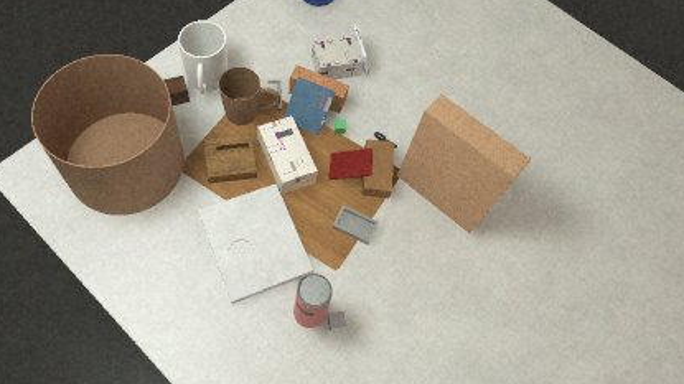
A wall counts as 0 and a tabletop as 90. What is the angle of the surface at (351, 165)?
64 degrees
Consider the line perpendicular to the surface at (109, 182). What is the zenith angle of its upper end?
90 degrees
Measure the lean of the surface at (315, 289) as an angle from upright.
90 degrees
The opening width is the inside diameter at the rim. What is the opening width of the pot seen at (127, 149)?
211mm
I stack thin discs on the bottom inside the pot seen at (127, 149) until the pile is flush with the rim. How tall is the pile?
176mm
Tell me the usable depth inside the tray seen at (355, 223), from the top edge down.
9mm
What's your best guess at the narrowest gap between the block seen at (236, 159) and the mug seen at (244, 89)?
35mm
